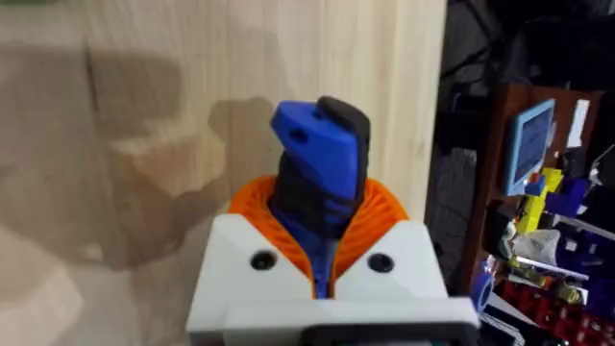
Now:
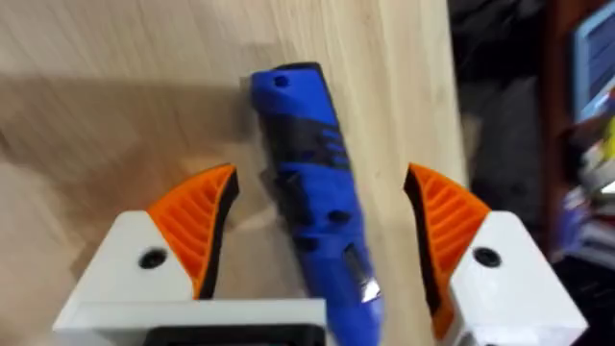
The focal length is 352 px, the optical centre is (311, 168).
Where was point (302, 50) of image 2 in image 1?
[332, 88]
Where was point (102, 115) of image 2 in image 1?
[175, 104]
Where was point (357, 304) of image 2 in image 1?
hidden
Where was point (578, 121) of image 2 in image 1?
[506, 194]
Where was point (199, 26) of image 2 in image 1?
[266, 49]
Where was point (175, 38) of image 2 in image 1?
[246, 55]
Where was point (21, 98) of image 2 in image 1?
[120, 74]
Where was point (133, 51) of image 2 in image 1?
[213, 57]
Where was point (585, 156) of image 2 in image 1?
[509, 225]
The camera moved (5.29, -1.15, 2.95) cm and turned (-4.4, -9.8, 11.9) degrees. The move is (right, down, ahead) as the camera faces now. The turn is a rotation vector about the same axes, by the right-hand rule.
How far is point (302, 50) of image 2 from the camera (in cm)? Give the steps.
Same point in image 1: (332, 88)
Lens distortion: small
Without the rotation = (332, 88) rotated by (4.4, 9.8, -11.9) degrees = (374, 48)
Disparity in x = 374 - 302 = 72 px
Pixels from centre = 374 - 311 = 63 px
Depth = (focal length * move right - pixels from centre * move ahead) / disparity = (352 * 5.29 - 63 * 2.95) / 72 = (1862.08 - 185.85) / 72 = 1676.23 / 72 = 23.3 cm
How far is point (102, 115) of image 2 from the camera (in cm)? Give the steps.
Same point in image 1: (175, 104)
Lens distortion: small
Without the rotation = (175, 104) rotated by (4.4, 9.8, -11.9) degrees = (226, 102)
Disparity in x = 226 - 102 = 124 px
Pixels from centre = 226 - 311 = -85 px
Depth = (focal length * move right - pixels from centre * move ahead) / disparity = (352 * 5.29 - (-85) * 2.95) / 124 = (1862.08 - (-250.75)) / 124 = 2112.83 / 124 = 17.0 cm
